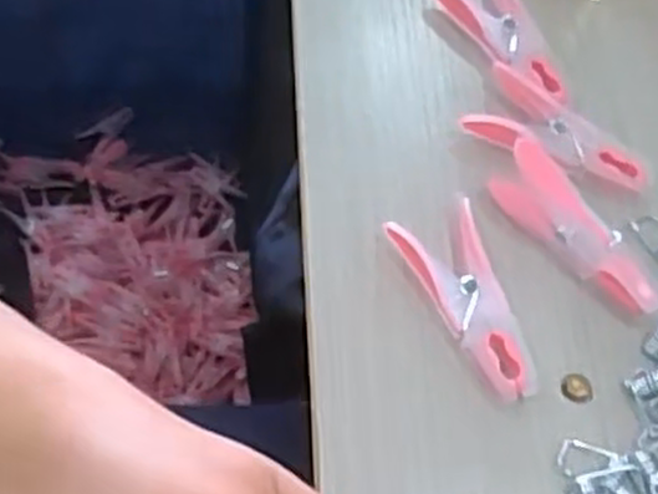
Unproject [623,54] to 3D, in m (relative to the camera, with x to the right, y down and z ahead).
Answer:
(0.136, -0.089, 0.438)

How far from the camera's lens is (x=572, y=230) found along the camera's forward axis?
0.353 m

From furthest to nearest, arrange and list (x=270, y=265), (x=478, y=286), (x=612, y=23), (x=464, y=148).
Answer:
(x=270, y=265)
(x=612, y=23)
(x=464, y=148)
(x=478, y=286)

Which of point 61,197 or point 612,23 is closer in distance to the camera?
point 612,23

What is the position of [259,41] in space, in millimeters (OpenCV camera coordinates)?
(-85, -253, 1211)

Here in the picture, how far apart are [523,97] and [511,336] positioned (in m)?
0.113

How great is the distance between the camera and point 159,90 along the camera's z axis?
51.01 inches

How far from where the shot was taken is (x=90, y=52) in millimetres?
1260

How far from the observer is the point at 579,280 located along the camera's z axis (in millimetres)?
361

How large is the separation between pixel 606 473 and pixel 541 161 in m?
0.116

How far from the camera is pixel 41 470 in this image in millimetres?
250

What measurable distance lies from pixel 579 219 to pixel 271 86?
36.93 inches

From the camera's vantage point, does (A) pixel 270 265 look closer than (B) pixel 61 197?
Yes

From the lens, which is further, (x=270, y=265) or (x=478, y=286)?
(x=270, y=265)

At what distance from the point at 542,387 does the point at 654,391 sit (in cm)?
4.1

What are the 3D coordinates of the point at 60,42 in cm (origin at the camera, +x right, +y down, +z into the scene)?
(-33.7, -25.6, 125.2)

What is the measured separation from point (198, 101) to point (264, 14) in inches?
6.91

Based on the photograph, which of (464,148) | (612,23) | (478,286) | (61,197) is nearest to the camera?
(478,286)

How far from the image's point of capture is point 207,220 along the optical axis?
3.900ft

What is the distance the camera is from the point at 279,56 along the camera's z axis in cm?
122.4

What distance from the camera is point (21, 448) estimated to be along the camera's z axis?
0.846 ft

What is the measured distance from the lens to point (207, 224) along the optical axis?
3.891ft

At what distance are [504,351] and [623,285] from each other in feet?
0.181
